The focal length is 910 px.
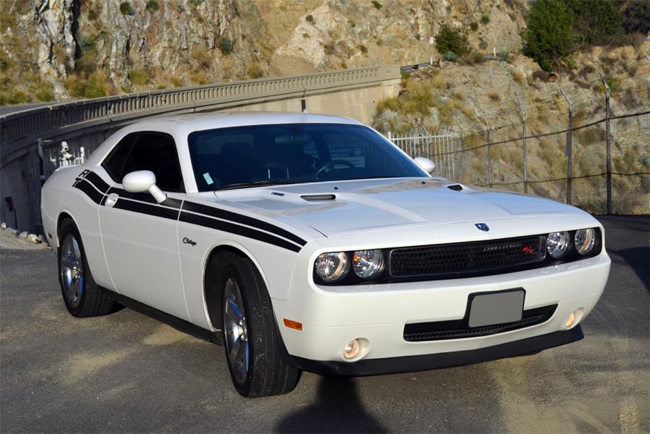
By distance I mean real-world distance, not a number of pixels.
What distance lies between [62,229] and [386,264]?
12.2ft

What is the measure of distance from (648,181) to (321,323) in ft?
52.0

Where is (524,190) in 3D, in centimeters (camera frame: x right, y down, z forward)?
(381, -50, 1733)

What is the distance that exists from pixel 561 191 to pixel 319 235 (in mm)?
20261

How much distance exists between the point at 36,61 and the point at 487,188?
41.0 m

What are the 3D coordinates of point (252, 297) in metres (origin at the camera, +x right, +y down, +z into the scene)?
(-0.36, 0.40, 4.55)

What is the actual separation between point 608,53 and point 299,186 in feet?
225

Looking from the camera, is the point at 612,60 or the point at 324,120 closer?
the point at 324,120

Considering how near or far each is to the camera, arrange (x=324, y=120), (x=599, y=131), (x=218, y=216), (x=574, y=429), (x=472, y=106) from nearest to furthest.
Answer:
(x=574, y=429) < (x=218, y=216) < (x=324, y=120) < (x=599, y=131) < (x=472, y=106)

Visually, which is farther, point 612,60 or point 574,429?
point 612,60

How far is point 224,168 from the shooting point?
5.66 metres

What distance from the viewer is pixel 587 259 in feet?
16.2

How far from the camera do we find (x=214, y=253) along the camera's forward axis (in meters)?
5.02

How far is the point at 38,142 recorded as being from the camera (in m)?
18.7

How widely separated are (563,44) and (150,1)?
102ft

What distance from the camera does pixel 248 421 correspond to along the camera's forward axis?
4.43 metres

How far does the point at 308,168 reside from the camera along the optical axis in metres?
5.84

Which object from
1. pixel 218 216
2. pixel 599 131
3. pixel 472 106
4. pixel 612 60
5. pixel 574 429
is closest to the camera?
pixel 574 429

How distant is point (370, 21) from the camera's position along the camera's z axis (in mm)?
69250

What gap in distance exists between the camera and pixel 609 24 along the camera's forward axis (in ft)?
253

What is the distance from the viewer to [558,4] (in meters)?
72.2

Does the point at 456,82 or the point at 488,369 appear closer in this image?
the point at 488,369

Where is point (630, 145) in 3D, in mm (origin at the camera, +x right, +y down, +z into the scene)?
(9847, -2307, 29250)
